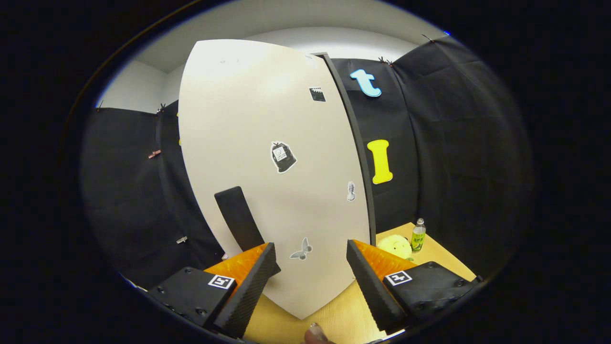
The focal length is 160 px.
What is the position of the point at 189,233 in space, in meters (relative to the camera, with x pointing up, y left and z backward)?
(-0.403, 0.768, -0.718)

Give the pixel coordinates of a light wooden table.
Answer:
(334, 320)

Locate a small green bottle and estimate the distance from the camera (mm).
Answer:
(418, 236), 459 mm

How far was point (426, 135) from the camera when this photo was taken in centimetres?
78.0

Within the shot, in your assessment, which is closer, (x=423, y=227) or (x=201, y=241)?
(x=423, y=227)

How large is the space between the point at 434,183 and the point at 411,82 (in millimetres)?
812

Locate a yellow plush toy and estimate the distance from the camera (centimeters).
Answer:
(395, 246), 49.0 centimeters

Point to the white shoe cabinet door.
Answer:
(267, 157)

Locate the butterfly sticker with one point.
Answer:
(304, 250)

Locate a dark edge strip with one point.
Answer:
(357, 143)

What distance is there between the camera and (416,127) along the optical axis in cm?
83.4

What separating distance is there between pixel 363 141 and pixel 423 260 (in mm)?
792

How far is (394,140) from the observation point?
0.876 meters

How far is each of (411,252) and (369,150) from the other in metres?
0.683

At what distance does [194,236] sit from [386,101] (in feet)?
5.285

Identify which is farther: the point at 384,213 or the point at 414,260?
the point at 384,213

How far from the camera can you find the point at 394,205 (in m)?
0.955

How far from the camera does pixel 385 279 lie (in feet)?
0.209

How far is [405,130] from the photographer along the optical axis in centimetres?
86.4

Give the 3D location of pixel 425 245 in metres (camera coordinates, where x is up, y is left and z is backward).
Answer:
(-0.339, -0.507, -0.480)

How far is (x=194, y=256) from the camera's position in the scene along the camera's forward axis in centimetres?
69.1

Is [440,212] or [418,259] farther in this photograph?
[440,212]

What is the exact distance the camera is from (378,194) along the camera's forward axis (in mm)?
935
